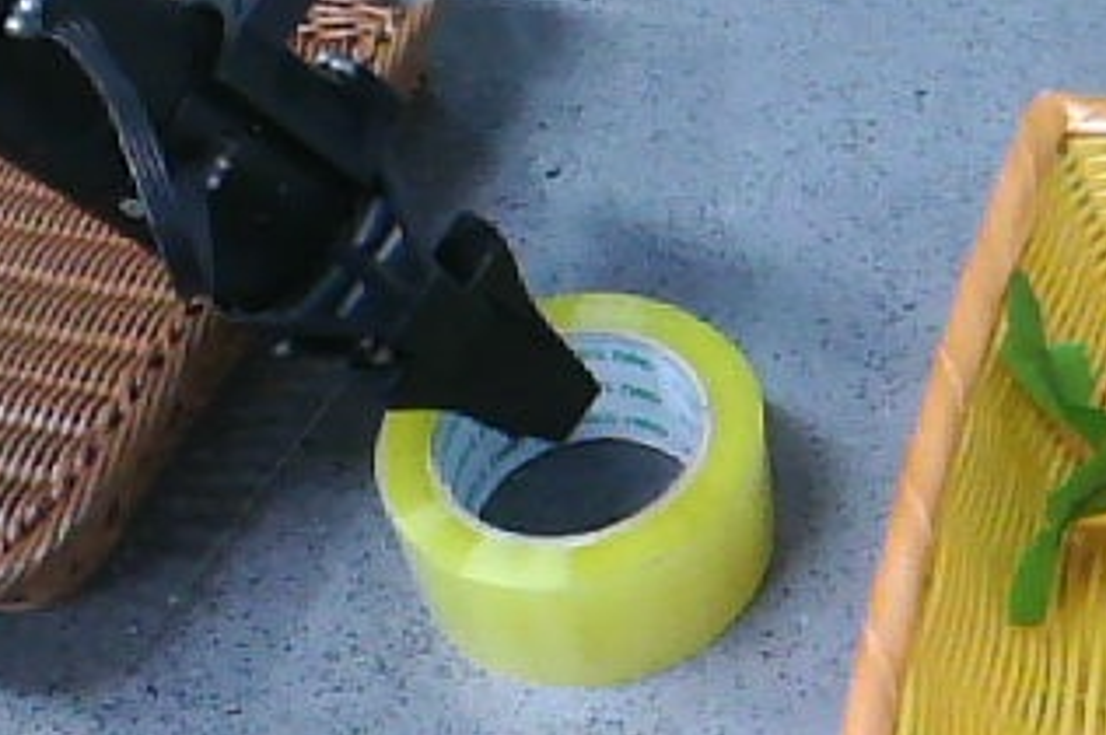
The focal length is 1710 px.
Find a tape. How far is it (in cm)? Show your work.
Location: (610, 603)
Endpoints: (410, 565), (762, 419)
Size in pixels = sqrt((762 - 410)^2 + (565 - 419)^2) = 381 px
Actual size ≈ 10.5 cm
Distance from the camera = focal length * actual size / size in pixels = 1710 * 10.5 / 381 = 47.1 cm
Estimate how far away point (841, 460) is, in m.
0.519
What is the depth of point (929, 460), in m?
0.426
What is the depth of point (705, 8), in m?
0.675
